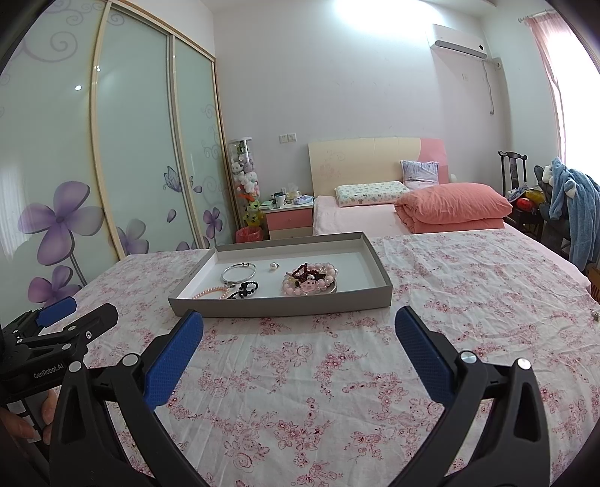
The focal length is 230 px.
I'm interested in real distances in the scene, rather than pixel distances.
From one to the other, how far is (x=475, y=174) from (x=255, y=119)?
2.581 meters

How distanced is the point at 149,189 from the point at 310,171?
62.02 inches

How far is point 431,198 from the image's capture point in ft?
3.689

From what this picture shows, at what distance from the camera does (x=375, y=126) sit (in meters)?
2.055

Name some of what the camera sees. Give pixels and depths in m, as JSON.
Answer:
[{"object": "bedspread", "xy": [469, 300], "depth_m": 0.255}, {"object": "nightstand", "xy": [289, 219], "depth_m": 2.130}, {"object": "tray", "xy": [281, 305], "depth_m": 0.289}]

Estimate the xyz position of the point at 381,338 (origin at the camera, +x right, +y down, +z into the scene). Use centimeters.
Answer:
(9.4, 10.9, 23.7)

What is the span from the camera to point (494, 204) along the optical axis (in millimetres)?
977

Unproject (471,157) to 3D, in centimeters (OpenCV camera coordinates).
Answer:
(200.0, -100.5, 201.1)

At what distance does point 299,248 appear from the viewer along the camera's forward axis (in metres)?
0.477

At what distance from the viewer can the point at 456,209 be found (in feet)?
3.417

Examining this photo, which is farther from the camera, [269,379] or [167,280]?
[167,280]

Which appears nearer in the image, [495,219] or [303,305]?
[303,305]

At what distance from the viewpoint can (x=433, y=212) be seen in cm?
107.7

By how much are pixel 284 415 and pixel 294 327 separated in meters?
0.123

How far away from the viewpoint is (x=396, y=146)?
80.54 inches

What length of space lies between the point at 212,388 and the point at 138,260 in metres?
0.572

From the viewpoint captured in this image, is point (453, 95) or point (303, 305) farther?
point (453, 95)

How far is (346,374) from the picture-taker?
0.200 m
